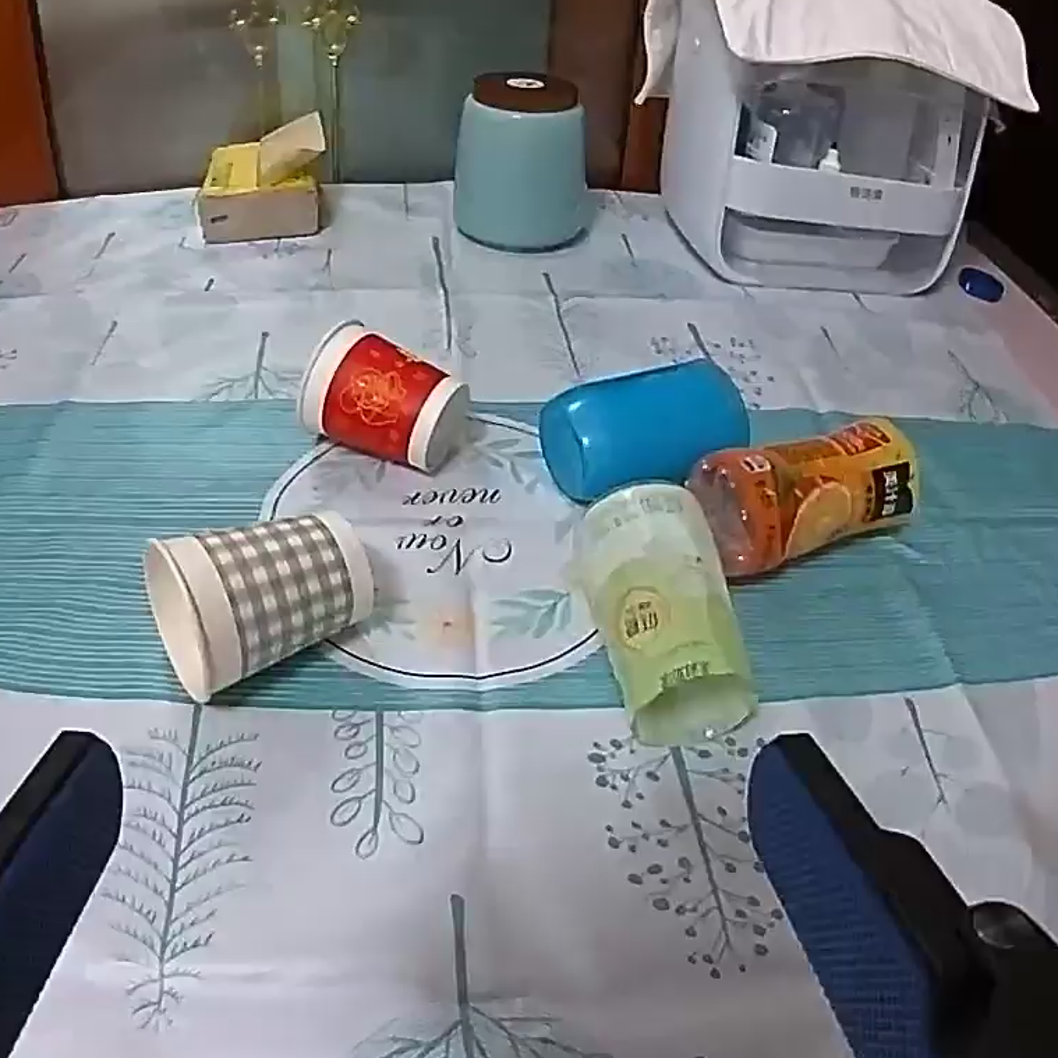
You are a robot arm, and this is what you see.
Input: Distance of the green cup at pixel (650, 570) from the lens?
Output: 35.0 centimetres.
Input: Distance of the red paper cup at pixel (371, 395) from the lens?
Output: 45.1 centimetres.
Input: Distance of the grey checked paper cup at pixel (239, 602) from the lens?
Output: 32.7 centimetres.
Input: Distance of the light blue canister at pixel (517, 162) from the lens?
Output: 64.0 centimetres.
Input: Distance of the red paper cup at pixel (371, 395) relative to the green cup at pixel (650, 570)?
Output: 18.1 centimetres.
